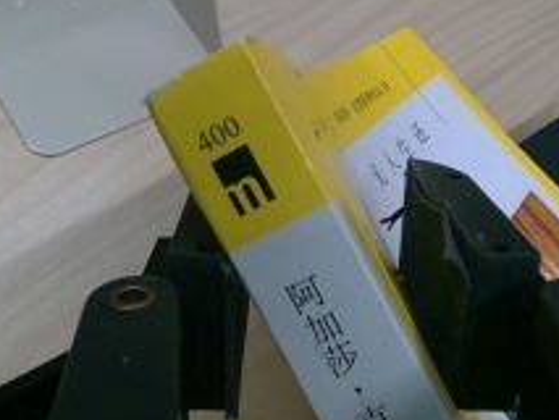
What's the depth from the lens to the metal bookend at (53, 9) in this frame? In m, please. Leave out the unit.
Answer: 0.232
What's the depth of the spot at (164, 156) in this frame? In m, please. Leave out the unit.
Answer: 0.216
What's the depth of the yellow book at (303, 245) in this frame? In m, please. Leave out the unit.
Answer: 0.078
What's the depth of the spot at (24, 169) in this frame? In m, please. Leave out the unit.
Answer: 0.201
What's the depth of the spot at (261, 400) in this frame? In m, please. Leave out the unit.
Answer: 0.186
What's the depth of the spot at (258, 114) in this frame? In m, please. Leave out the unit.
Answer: 0.075
